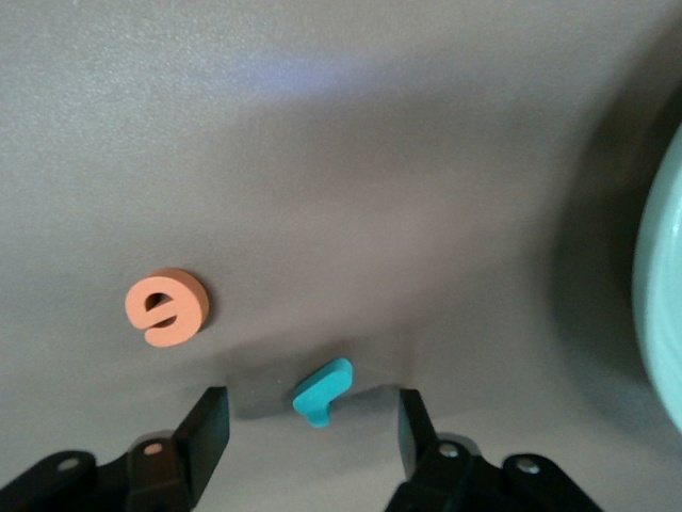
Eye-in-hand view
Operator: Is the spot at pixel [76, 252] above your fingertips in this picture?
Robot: yes
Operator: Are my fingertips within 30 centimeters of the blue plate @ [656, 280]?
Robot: yes
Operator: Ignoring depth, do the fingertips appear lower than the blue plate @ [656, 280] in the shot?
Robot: yes
